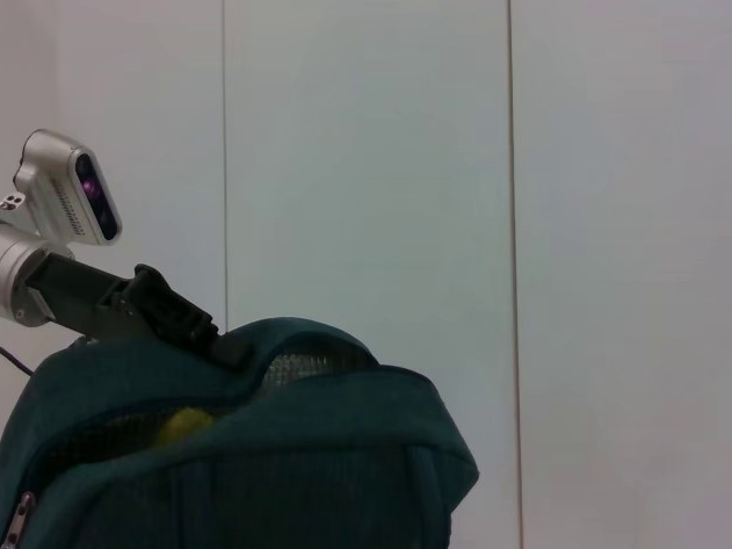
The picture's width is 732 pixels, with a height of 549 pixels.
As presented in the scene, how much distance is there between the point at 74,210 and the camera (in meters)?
0.541

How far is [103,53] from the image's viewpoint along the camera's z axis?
38.53 inches

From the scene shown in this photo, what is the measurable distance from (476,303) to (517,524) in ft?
0.605

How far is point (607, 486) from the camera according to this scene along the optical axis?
0.532 meters

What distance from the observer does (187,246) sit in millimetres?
854

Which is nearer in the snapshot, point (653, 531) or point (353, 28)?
point (653, 531)

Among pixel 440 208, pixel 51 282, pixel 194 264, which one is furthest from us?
pixel 194 264

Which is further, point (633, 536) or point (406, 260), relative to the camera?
point (406, 260)

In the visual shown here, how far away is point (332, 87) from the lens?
71.5cm

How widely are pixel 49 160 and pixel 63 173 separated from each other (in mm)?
13

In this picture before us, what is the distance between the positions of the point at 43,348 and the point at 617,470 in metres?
0.856

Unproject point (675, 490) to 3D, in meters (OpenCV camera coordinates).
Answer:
(0.220, 0.153, 0.501)

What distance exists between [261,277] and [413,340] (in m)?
0.211

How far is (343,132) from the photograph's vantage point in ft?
2.314

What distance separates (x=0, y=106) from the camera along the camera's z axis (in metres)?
1.185

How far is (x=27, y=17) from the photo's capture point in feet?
3.728

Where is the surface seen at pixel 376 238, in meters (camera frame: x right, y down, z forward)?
(0.010, -0.035, 0.677)

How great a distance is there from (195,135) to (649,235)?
54.6 cm

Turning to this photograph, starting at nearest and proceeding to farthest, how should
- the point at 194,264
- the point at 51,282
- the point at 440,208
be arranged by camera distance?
the point at 51,282
the point at 440,208
the point at 194,264

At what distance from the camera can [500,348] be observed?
0.593m

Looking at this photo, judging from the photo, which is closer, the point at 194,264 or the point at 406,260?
the point at 406,260

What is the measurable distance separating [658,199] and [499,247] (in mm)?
133

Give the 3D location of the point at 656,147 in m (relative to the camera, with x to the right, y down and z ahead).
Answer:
(0.213, -0.093, 0.518)
